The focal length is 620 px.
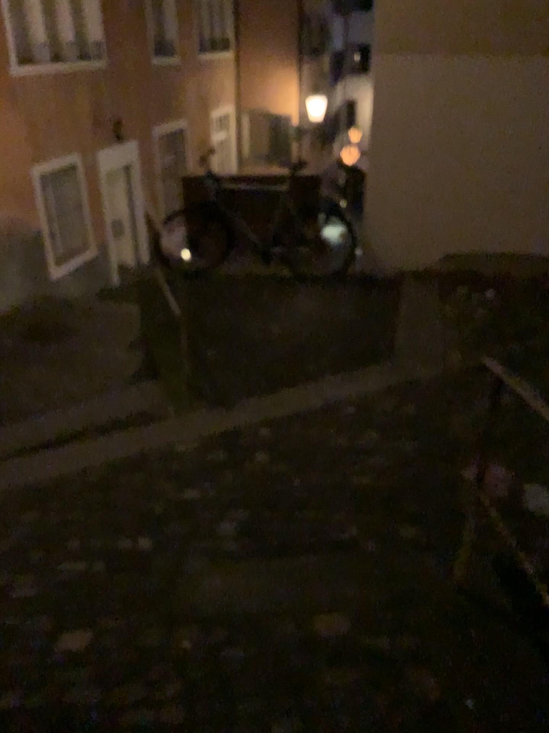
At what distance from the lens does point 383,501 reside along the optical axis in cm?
265

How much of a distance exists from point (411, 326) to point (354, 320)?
0.51m

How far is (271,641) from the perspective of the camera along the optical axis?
5.88ft

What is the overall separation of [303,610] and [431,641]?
1.29 feet

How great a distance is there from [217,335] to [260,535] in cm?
248

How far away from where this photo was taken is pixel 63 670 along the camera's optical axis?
172 cm

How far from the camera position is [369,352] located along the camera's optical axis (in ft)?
13.8

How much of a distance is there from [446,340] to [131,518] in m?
2.55

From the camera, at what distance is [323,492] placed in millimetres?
2715

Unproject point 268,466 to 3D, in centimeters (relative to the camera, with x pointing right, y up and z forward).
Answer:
(-2, -51, 294)

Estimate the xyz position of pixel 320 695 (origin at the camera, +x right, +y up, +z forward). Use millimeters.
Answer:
(121, -869, 1592)

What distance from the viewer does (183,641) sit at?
182cm

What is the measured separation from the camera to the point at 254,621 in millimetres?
1880

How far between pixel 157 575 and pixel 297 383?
1868mm

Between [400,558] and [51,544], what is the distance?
1324 millimetres

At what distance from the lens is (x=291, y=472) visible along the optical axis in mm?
2883

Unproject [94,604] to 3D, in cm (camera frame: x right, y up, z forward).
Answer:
(-59, -81, 203)

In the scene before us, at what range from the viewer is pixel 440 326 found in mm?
4461
